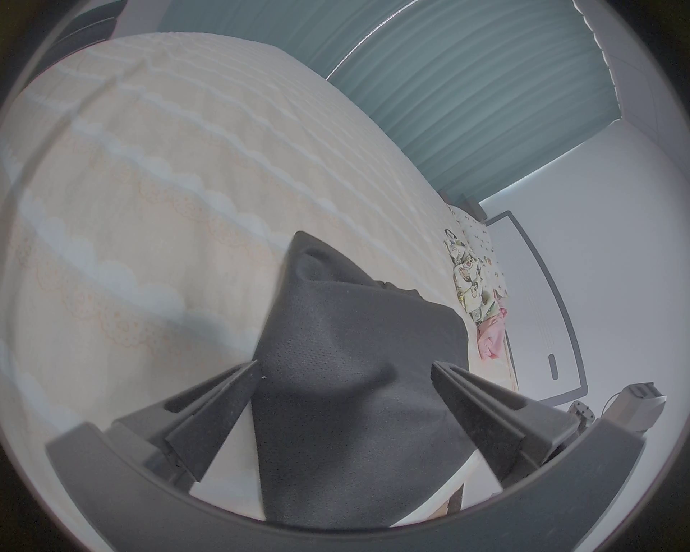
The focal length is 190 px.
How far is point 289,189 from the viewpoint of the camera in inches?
6.45

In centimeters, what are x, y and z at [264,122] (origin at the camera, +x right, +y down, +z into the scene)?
(-10.0, -19.3, 17.9)

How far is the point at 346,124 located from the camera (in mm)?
418

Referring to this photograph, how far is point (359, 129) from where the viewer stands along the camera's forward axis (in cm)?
48.1

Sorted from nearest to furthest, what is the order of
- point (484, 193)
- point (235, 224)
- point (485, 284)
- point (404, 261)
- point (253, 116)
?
point (235, 224), point (253, 116), point (404, 261), point (485, 284), point (484, 193)

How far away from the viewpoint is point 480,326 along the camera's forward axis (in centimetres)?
46.2

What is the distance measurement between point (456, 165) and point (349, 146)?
1563 millimetres

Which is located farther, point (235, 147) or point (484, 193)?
point (484, 193)

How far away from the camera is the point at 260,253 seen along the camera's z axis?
118 mm

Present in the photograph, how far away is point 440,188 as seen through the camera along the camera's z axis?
61.54 inches

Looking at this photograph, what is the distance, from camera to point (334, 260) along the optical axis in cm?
14.0

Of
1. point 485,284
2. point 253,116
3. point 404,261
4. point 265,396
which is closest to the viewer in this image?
point 265,396

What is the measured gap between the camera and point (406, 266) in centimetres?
26.9

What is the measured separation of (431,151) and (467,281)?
53.98 inches

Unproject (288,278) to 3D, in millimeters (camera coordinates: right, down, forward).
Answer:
(-36, 1, 117)

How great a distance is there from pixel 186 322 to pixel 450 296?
436 mm

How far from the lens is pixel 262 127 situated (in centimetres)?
17.3

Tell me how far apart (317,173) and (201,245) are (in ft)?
0.543

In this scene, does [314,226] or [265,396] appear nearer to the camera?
[265,396]

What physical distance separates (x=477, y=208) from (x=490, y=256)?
749mm

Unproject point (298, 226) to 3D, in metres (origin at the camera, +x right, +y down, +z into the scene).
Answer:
(-0.039, -0.043, 0.153)

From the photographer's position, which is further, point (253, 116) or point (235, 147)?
point (253, 116)

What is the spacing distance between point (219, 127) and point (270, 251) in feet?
0.474
